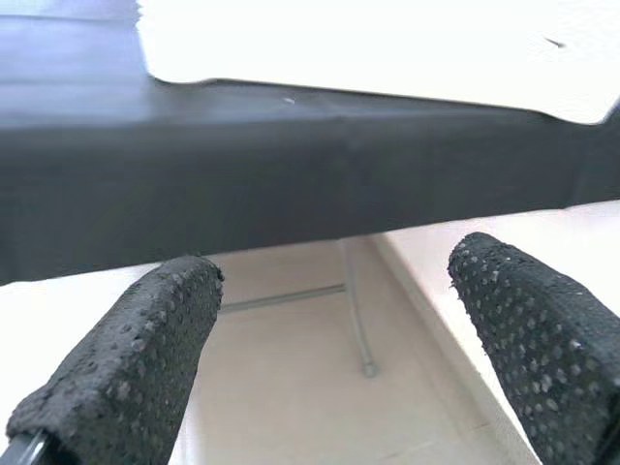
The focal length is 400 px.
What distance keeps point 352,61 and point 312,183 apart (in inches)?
3.13

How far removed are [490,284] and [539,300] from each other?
0.047 ft

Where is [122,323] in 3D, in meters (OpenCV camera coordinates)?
(-0.031, 0.015, 0.065)

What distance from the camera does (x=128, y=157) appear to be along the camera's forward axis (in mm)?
186

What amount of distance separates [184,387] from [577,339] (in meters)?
0.069

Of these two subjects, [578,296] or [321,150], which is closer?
[578,296]

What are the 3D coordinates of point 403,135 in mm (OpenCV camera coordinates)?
(52, -55, 226)

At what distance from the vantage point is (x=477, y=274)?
0.295ft

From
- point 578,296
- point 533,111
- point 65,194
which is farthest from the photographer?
point 533,111

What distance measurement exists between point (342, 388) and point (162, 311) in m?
0.846

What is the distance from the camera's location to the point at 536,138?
0.258 meters

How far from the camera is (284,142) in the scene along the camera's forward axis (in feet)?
0.673

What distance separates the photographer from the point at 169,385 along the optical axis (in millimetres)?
69

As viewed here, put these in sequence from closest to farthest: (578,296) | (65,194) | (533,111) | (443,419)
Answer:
(578,296) < (65,194) < (533,111) < (443,419)

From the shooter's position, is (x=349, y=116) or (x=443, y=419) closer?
(x=349, y=116)

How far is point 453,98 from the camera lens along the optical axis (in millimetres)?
251

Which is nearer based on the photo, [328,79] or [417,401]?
[328,79]

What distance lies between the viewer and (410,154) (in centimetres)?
23.2

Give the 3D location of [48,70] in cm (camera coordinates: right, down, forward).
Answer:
(-14.9, -9.1, 22.0)

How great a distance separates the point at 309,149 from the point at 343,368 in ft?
2.475

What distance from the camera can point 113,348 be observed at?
0.060 metres

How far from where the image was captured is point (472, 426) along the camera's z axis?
0.825m
